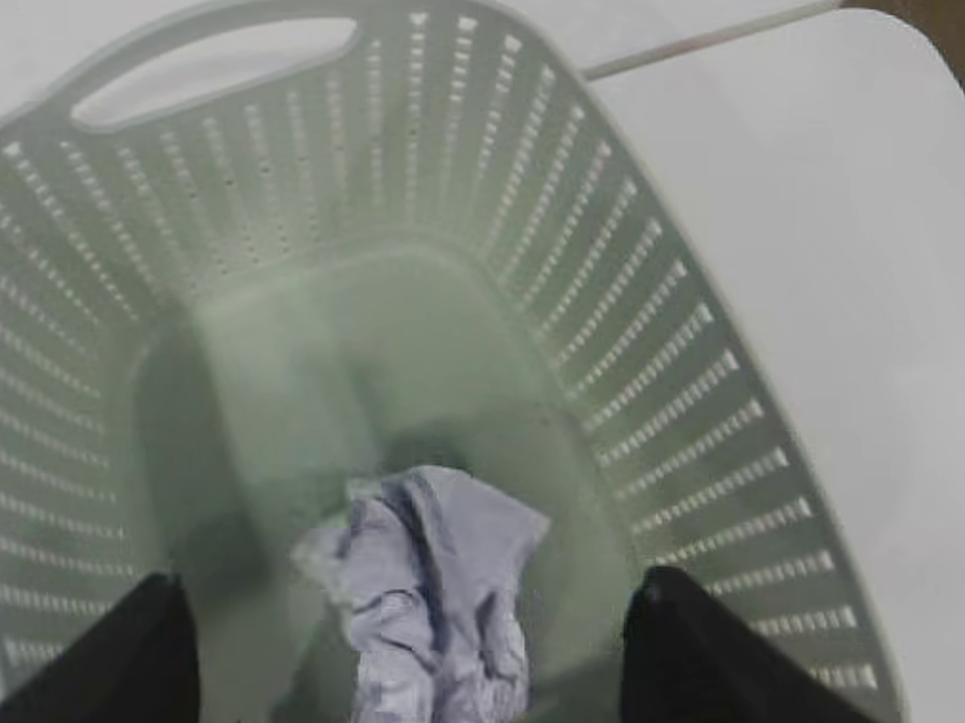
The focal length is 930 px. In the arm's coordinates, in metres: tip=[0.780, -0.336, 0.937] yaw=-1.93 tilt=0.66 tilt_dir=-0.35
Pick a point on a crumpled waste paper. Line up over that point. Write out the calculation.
Crumpled waste paper: at (422, 647)
Spot straight below the gripper: (400, 605)
Offset right in the picture: about 0.004 m
Offset up in the picture: about -0.009 m
Picture right, in the arm's axes = (cos(yaw), sin(yaw)) = (cos(-1.93), sin(-1.93)) = (-0.352, -0.936)
Picture up, in the arm's axes = (-sin(yaw), cos(yaw)) = (0.936, -0.352)
Move = offset right * picture right + offset up * picture up = 0.004 * (-0.352, -0.936) + (-0.009) * (0.936, -0.352) = (-0.010, -0.001) m
Goal = tip + move = (0.780, -0.336) + (-0.010, -0.001) = (0.770, -0.337) m
Distance to move = sqrt((-0.010)^2 + (-0.001)^2) = 0.010 m
Already lined up (within 0.02 m)? 0.010 < 0.02, so yes
